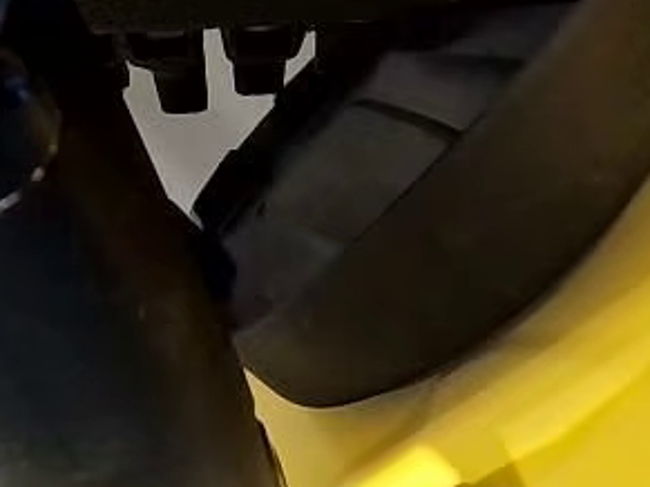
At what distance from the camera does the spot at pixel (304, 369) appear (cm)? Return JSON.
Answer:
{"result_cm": 14.7}
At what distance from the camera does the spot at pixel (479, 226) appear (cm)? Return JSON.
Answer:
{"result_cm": 14.1}
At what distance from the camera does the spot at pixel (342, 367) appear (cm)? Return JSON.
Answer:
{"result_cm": 14.8}
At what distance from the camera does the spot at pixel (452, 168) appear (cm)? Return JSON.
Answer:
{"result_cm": 13.7}
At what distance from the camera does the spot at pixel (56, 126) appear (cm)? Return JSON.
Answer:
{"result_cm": 5.0}
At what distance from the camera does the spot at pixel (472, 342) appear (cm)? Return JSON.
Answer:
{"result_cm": 15.0}
